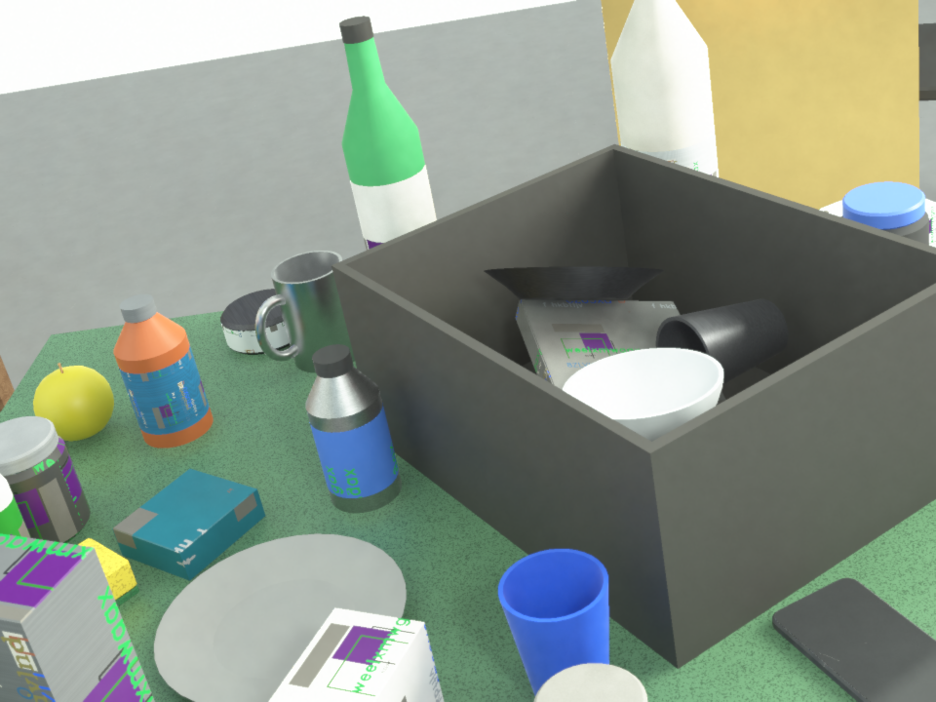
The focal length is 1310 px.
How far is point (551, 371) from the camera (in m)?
1.040
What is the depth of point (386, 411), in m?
1.107
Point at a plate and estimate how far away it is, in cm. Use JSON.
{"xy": [268, 613], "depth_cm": 96.5}
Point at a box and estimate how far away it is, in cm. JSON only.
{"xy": [189, 524], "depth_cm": 104.0}
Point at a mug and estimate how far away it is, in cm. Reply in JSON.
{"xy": [305, 308], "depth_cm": 124.3}
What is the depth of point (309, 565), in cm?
100.0
